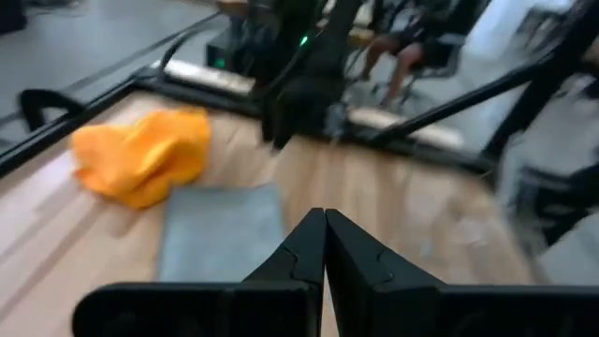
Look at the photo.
Give me a length estimate for the orange towel.
A) 0.35 m
B) 0.25 m
C) 0.18 m
D) 0.49 m
Answer: C)
Judging by the image, how wide do you think the orange towel is?
A) 0.12 m
B) 0.06 m
C) 0.02 m
D) 0.03 m
Answer: A)
What depth does the camera see the orange towel at?
A) 0.38 m
B) 0.22 m
C) 0.12 m
Answer: A)
